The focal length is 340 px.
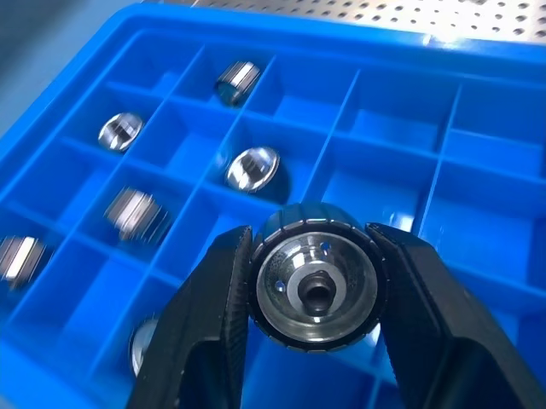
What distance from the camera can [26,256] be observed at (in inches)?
7.47

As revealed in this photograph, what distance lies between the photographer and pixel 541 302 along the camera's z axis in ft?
0.433

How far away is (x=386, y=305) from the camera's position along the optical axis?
80mm

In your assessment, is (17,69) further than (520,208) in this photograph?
Yes

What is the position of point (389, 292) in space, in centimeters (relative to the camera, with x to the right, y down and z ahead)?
(2.8, 2.0, 7.9)

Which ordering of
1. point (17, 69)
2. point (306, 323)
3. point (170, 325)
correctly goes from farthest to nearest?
point (17, 69) > point (306, 323) > point (170, 325)

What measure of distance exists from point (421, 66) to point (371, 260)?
0.140 meters

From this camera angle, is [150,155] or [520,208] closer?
[520,208]

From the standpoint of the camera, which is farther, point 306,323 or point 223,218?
point 223,218

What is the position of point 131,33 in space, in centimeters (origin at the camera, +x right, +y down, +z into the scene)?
(-10.1, -12.6, 23.9)

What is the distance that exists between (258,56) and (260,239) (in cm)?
17.0

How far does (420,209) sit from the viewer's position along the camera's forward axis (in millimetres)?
174

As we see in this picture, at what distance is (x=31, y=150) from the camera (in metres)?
0.205

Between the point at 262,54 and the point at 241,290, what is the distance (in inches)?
7.22

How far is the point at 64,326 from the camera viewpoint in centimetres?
18.6

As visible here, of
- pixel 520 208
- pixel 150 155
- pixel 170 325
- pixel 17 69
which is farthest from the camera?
pixel 17 69

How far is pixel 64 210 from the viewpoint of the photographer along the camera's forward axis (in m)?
0.223

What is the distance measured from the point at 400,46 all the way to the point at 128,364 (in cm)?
20.8

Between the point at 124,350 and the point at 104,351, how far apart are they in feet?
0.046

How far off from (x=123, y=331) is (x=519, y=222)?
0.204 metres

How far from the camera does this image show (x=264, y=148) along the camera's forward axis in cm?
19.8

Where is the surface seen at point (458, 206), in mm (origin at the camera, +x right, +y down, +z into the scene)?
(100, -1, 178)

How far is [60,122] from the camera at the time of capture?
0.708 feet
